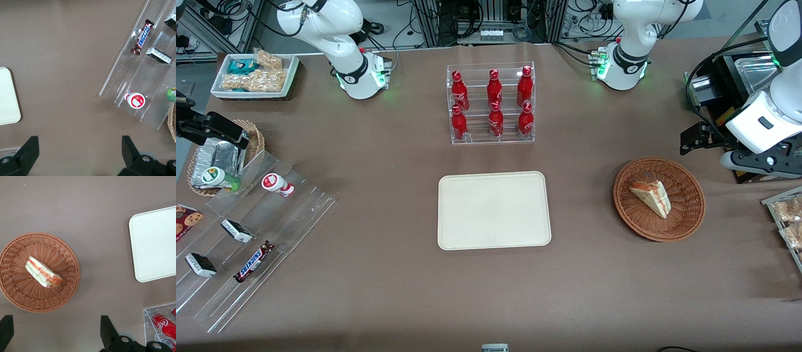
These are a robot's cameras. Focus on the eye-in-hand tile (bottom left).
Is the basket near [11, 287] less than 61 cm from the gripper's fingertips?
Yes.
